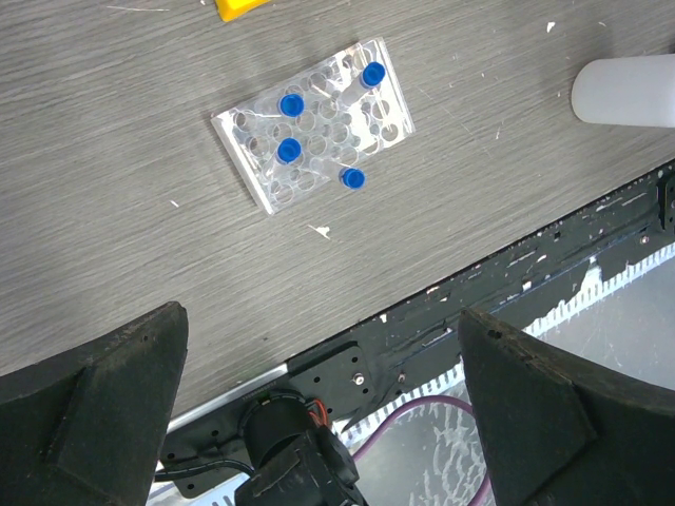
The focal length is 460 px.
Cropping away the half of the image with the white squeeze bottle @ [662, 90], which half would be kept, left or right? Left
Would shoving the white squeeze bottle @ [662, 90] rightward bring it closer to the middle of the picture? No
